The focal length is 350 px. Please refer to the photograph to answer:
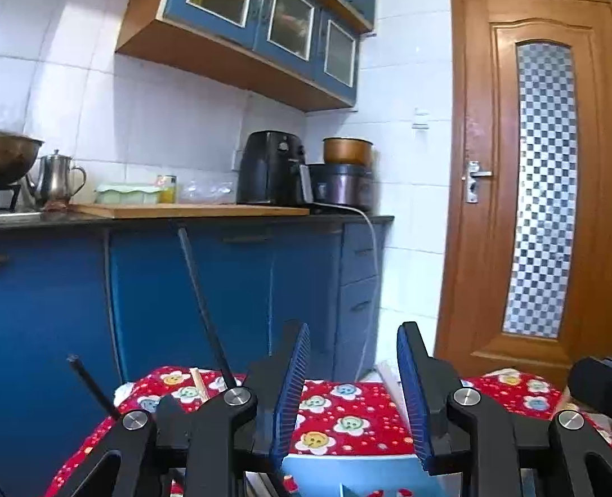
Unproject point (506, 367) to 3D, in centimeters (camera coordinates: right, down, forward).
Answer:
(84.6, 52.8, 125.8)

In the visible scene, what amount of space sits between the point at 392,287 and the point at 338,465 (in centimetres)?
147.4

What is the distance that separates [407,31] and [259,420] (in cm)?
182.0

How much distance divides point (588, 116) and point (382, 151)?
3.198 feet

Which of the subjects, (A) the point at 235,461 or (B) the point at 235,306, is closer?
(A) the point at 235,461

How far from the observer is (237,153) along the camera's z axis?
1462 millimetres

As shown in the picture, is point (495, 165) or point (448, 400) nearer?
point (448, 400)

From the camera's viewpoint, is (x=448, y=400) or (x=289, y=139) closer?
(x=448, y=400)

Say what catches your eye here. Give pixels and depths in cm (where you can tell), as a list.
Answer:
- counter [195,222]: 74.0 cm
- air fryer [274,173]: 120.9 cm
- kettle [57,179]
- wooden door [539,193]: 116.5 cm
- light blue utensil holder [364,491]: 17.0 cm

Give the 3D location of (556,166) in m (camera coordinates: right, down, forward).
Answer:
(0.998, -0.334, 1.109)

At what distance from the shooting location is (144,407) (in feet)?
1.144

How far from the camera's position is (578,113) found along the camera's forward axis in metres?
1.019

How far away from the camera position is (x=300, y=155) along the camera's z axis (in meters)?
1.284

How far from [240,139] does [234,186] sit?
0.207 metres

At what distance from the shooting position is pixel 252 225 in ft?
2.906

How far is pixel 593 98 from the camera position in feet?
3.169

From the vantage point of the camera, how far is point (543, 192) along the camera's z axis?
1.154 m

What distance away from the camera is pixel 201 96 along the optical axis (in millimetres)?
1257
